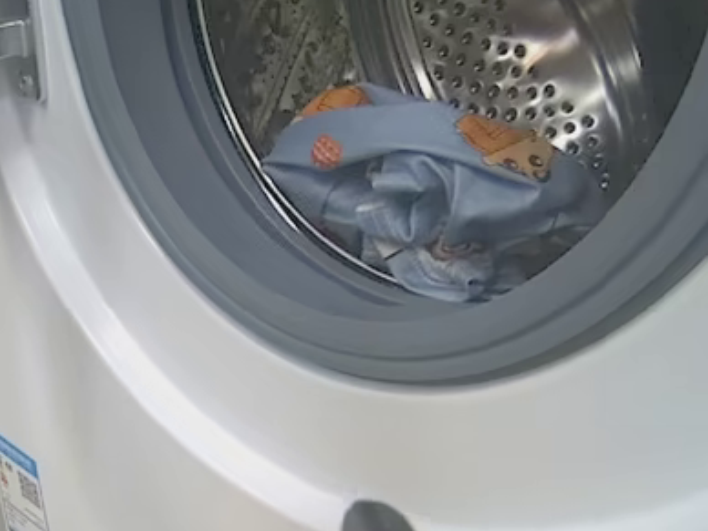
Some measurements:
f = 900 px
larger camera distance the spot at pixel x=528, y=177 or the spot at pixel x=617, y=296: the spot at pixel x=528, y=177
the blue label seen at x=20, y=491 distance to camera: 659 mm
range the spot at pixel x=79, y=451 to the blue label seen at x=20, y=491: 119 mm
